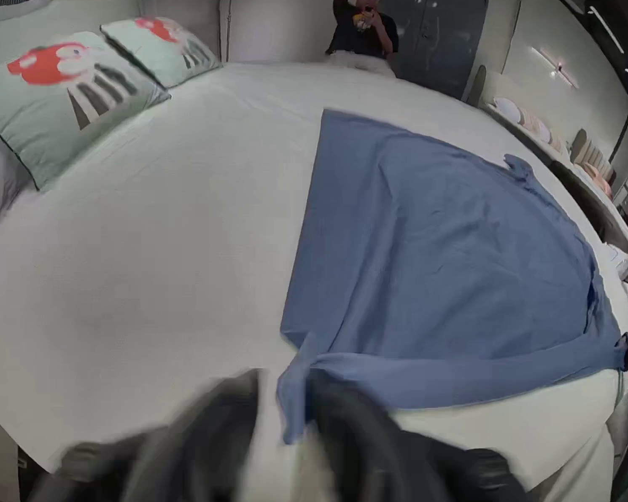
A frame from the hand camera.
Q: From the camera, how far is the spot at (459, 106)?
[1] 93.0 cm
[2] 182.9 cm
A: [1] 93.0 cm
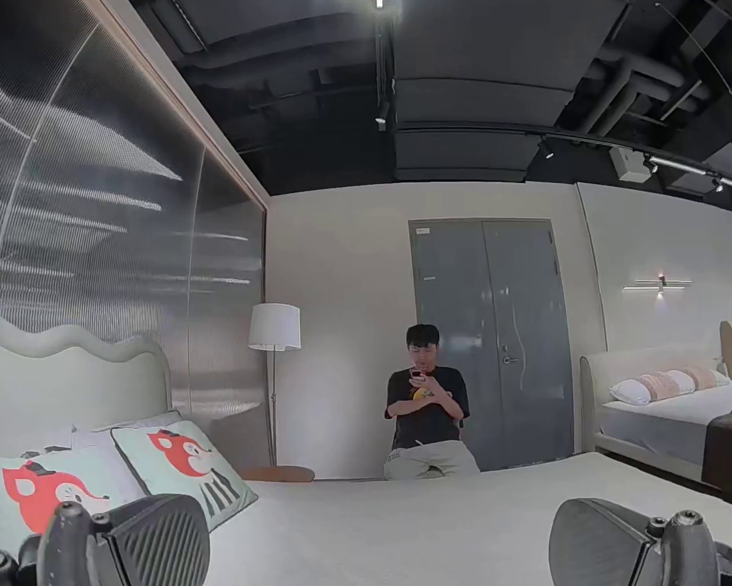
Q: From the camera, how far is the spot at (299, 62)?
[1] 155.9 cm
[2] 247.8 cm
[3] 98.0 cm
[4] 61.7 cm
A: [2] 247.8 cm
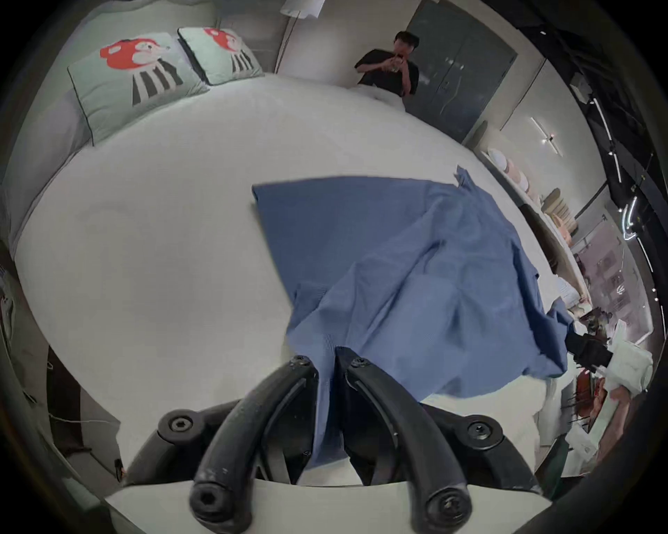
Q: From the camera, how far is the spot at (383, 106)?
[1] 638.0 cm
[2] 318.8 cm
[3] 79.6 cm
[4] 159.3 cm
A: [3] 79.6 cm
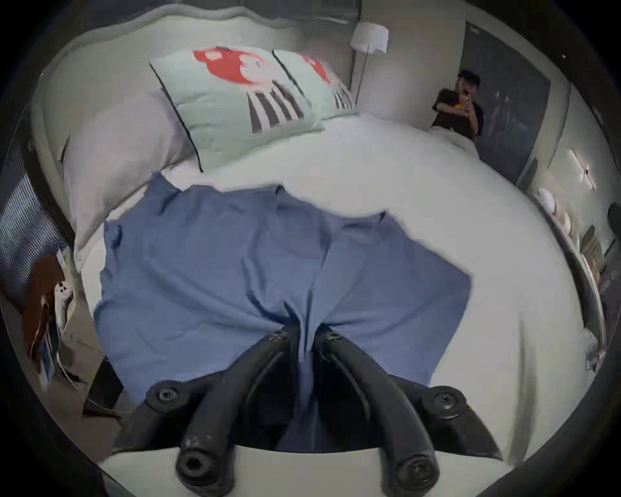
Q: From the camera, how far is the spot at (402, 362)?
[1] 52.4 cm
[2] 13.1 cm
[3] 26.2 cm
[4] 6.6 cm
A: [2] 13.1 cm
